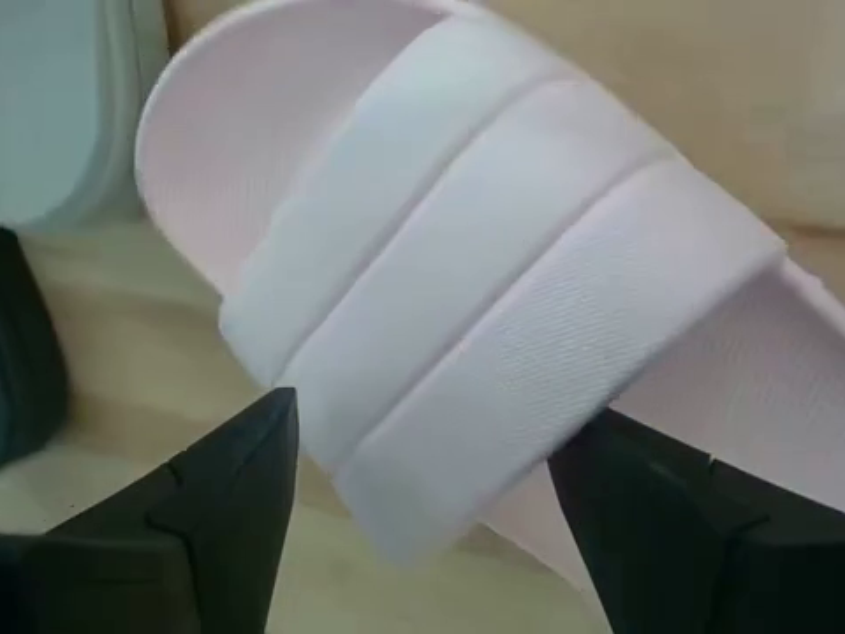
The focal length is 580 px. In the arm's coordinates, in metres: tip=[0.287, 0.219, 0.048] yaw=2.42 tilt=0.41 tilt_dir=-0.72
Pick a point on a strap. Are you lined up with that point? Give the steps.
Strap: pixel (527, 335)
Spot straight below the gripper: (436, 413)
Gap right in the picture ≈ 0.015 m
Gap up in the picture ≈ 0.017 m
Picture right, in the arm's axes = (cos(yaw), sin(yaw)) = (cos(2.42), sin(2.42)) = (-0.751, 0.661)
Picture up, in the arm's axes = (-sin(yaw), cos(yaw)) = (-0.661, -0.751)
Move = gap right · picture right + gap up · picture up = 0.015 · (-0.751, 0.661) + 0.017 · (-0.661, -0.751) = (-0.023, -0.003) m
Goal = tip + move = (0.287, 0.219) + (-0.023, -0.003) = (0.264, 0.216) m
Length of the move = √((-0.023)² + (-0.003)²) = 0.023 m
Lined up (within 0.02 m)? 0.023 ≥ 0.02, so no
